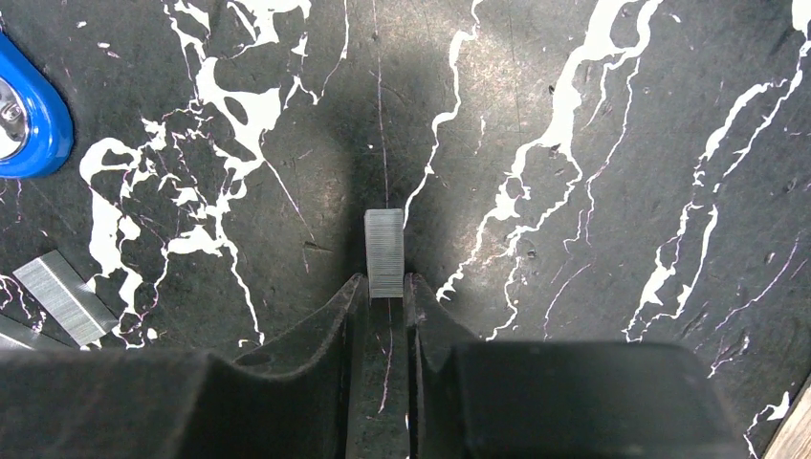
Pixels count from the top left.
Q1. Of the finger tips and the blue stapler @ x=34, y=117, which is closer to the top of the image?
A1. the blue stapler @ x=34, y=117

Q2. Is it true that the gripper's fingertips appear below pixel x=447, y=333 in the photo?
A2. no

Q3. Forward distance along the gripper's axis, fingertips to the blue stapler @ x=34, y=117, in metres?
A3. 0.027 m

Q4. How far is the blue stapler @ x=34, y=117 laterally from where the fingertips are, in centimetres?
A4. 10.6 cm to the left

